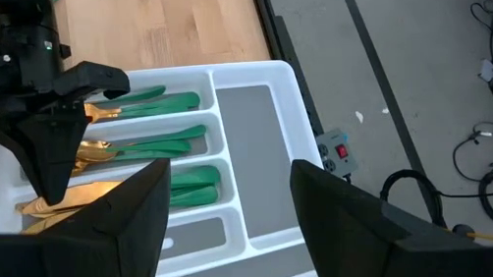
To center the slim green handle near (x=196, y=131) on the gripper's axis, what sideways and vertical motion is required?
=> left 0.018 m and down 0.112 m
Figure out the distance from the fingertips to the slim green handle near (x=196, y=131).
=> 0.316 m
